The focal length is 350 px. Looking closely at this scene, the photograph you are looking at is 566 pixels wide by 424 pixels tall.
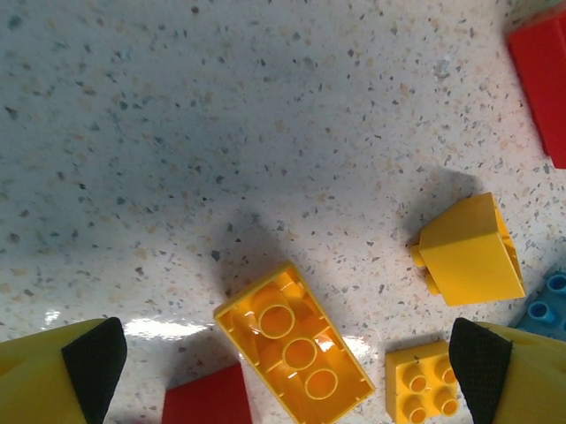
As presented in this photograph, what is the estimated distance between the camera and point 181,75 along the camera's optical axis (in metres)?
0.117

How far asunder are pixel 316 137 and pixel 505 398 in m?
0.097

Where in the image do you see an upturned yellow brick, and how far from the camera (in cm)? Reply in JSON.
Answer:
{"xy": [292, 343], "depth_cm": 12.6}

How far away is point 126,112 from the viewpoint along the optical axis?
11.5 centimetres

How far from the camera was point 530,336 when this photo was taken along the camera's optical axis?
0.077m

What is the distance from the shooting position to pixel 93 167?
0.116m

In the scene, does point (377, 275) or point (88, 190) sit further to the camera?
point (377, 275)

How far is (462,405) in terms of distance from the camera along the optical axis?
174 millimetres

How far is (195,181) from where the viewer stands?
12.4cm

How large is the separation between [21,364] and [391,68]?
0.473ft

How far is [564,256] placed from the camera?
17.2 cm

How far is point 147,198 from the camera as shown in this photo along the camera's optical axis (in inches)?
4.78

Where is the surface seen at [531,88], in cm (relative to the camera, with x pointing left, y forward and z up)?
(-10.4, 14.3, 5.2)

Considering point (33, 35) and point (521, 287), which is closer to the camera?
point (33, 35)

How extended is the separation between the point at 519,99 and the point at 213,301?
156 mm

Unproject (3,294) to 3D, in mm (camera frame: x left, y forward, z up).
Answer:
(95, 116, -28)
